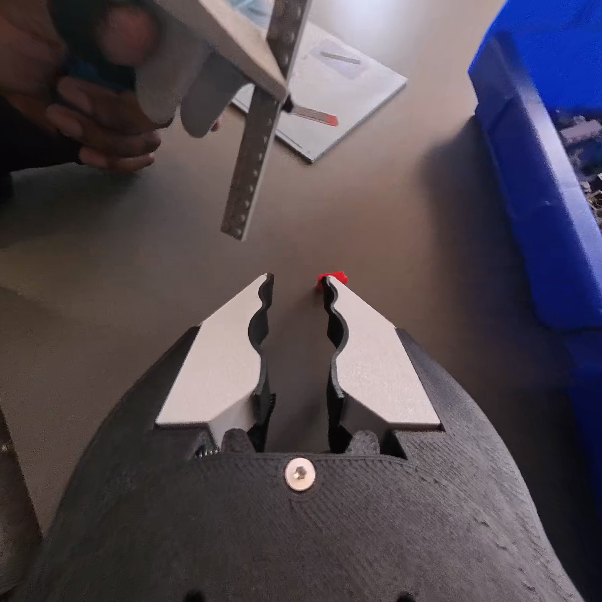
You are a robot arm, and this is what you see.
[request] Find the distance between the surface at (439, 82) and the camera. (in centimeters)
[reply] From where the picture was taken, the surface at (439, 82) is about 22.7 centimeters away.
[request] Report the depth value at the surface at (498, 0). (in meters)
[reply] The surface at (498, 0) is at a depth of 0.260 meters.
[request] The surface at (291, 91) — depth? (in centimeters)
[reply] Along the camera's viewing axis, the surface at (291, 91) is 22.4 centimeters out.
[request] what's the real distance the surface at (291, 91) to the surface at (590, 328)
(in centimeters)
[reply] The surface at (291, 91) and the surface at (590, 328) sit about 26.6 centimeters from each other.
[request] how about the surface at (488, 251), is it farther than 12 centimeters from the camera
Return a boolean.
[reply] true
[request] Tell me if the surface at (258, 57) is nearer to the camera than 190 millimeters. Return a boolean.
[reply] true
